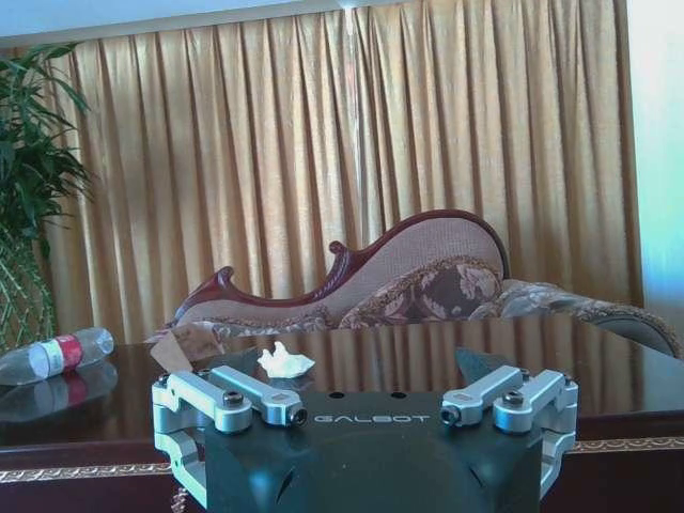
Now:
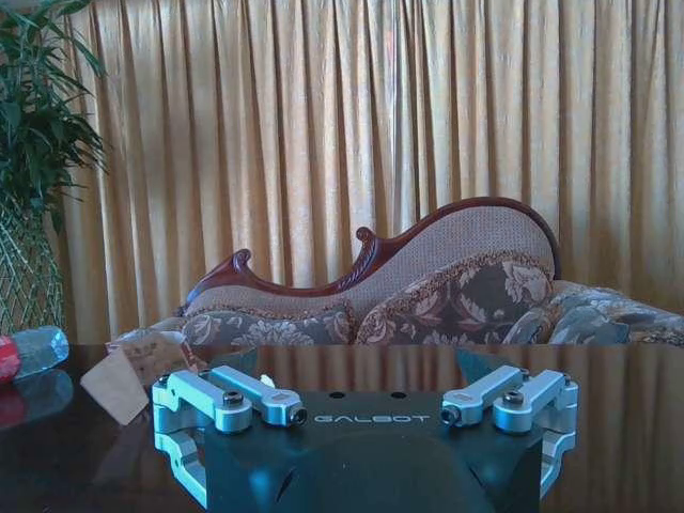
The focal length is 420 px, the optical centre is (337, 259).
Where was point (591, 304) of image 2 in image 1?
[529, 295]
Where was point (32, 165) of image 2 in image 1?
[24, 197]
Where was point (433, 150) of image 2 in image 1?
[394, 169]
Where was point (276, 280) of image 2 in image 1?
[257, 294]
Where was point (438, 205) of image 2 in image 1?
[401, 218]
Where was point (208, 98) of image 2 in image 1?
[186, 129]
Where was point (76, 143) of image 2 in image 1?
[63, 175]
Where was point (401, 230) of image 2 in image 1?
[369, 242]
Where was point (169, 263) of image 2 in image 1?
[153, 284]
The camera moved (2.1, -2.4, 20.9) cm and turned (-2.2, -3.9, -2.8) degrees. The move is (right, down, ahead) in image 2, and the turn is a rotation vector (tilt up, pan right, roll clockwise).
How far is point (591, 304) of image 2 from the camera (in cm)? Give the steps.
In image 1: (529, 295)
Lens distortion: small
With the camera's turn undone = (529, 295) rotated by (2.2, 3.9, 2.8) degrees = (562, 290)
Shift in x = 562 - 591 = -29 px
Pixels from centre = 562 - 337 = 225 px
Depth = (focal length * move right - pixels from centre * move ahead) / shift = (420 * 2.1 - 225 * 20.9) / (-29) = (882 - 4702.5) / (-29) = -3820.5 / (-29) = 131.7 cm
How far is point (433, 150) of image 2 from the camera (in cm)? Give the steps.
In image 1: (394, 169)
Lens distortion: small
With the camera's turn undone = (394, 169) rotated by (2.2, 3.9, 2.8) degrees = (429, 154)
Shift in x = 429 - 433 = -4 px, too small to triangulate
Estimated depth: about 231.8 cm
